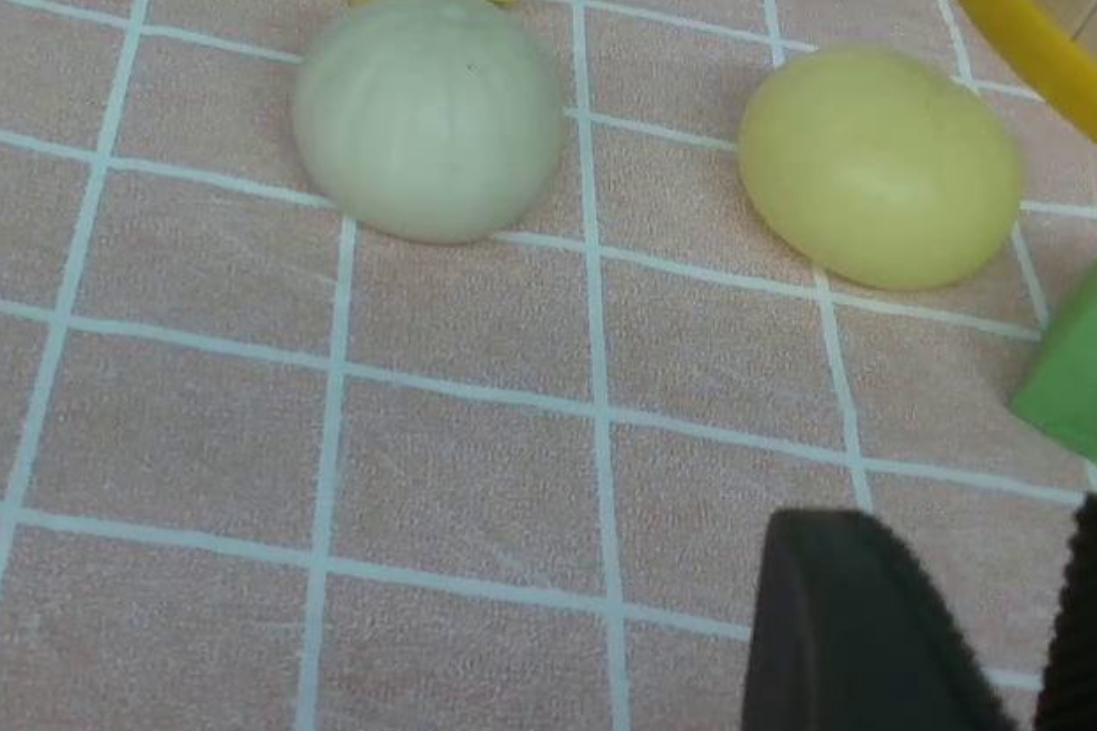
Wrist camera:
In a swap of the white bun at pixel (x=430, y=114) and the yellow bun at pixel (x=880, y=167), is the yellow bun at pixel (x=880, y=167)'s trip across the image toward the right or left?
left
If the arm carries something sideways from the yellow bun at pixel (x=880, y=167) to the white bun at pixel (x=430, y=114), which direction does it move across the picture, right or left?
left
